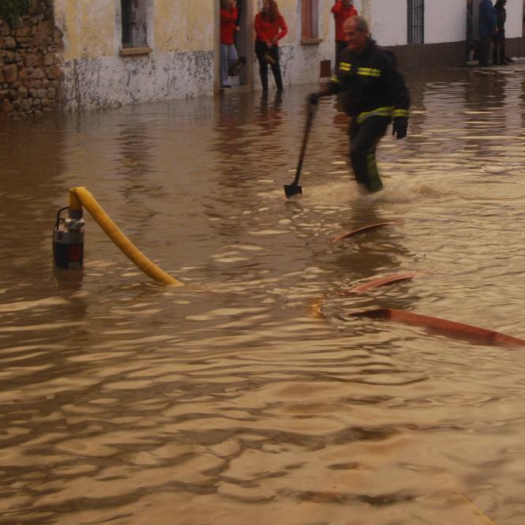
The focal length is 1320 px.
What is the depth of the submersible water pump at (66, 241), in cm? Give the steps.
Endpoints: (69, 206), (67, 269)
Actual size ≈ 37.9 cm
Size in the image = √((69 - 67)² + (269 - 206)²) = 63 px
Distance from the camera = focal length × actual size / size in the image = 1320 × 37.9 / 63 = 794.1 cm
